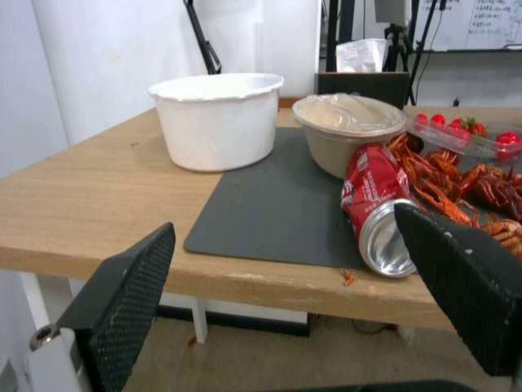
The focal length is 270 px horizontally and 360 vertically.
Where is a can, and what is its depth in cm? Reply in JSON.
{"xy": [376, 181], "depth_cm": 26.8}
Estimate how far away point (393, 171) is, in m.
0.260
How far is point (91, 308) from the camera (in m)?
0.073
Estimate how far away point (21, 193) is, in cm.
37.2
